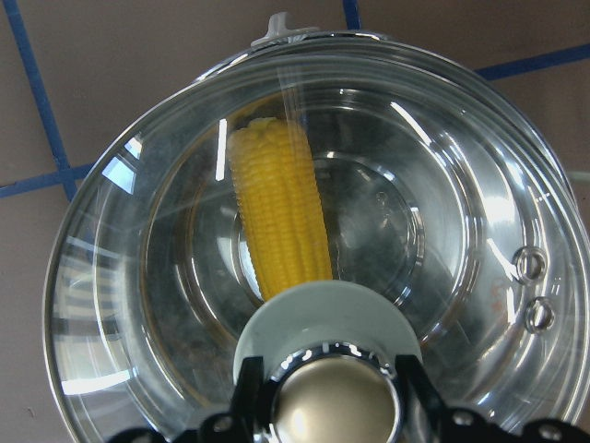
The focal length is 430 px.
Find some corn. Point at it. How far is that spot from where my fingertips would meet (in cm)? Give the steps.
Where the fingertips would meet: at (329, 379), depth ≈ 16.0 cm
Corn: at (271, 161), depth ≈ 23.5 cm
Forward = object depth − fingertip depth = 23.5 − 16.0 = 7.5 cm
Right of the fingertips ≈ -2.7 cm
Down from the fingertips ≈ -9.1 cm
Distance = √(forward² + right² + down²) = √(7.5² + (-2.7)² + (-9.1)²) = 12.1 cm
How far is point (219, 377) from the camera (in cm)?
25.6
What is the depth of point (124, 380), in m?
0.21
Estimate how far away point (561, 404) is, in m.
0.20
